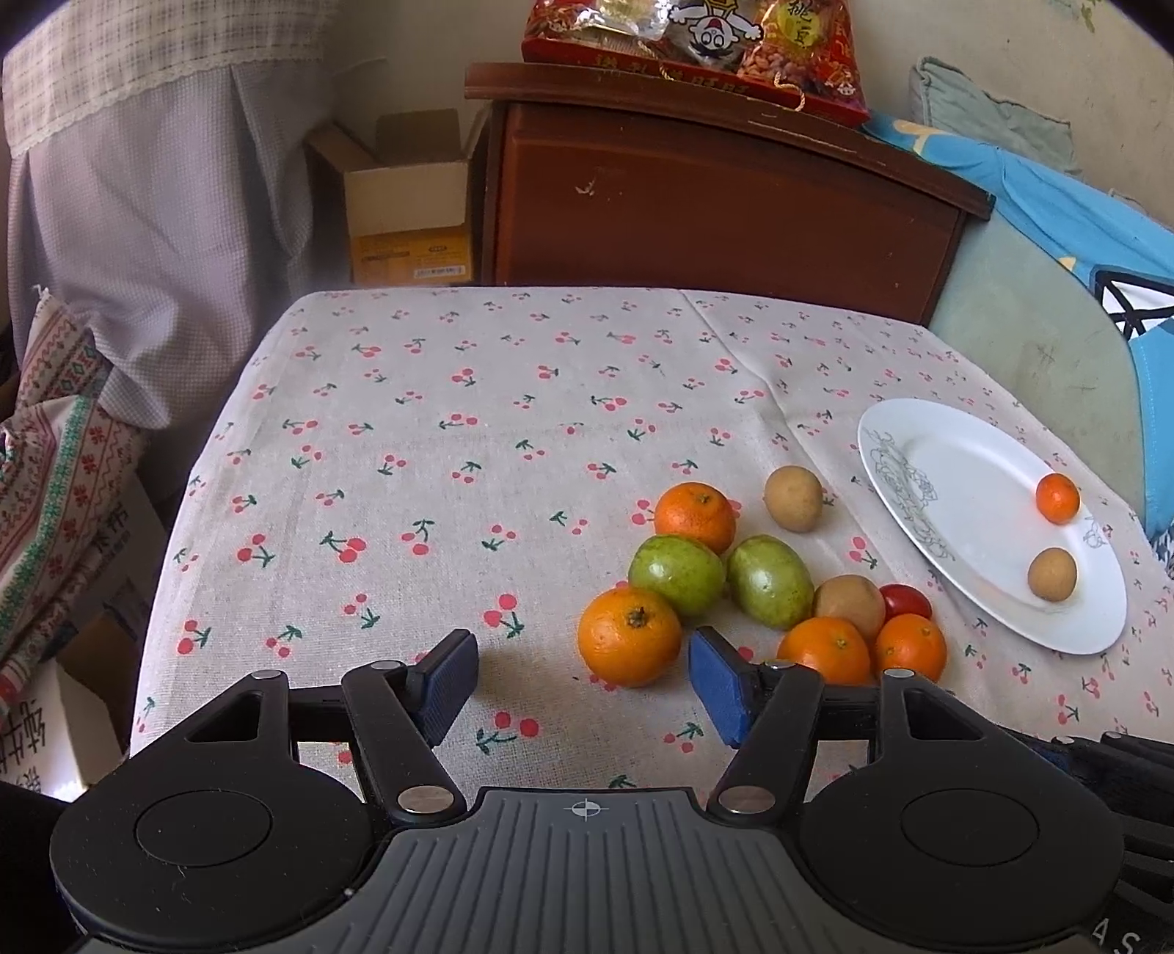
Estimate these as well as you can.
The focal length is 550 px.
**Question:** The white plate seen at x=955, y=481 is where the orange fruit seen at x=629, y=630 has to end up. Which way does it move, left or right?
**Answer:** right

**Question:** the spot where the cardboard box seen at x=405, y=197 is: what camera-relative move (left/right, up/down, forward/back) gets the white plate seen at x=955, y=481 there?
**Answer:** left by 39 centimeters, up by 28 centimeters, forward by 18 centimeters

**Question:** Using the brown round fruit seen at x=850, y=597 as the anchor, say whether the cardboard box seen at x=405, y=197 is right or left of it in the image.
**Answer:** left

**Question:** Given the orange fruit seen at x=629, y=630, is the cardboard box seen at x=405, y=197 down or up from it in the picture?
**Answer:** up

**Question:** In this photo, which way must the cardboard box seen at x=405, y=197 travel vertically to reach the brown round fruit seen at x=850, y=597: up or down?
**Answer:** down

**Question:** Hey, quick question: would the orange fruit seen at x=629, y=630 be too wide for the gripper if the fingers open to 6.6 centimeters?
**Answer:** no

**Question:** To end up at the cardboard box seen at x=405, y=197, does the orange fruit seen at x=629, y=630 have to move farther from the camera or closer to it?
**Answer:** farther

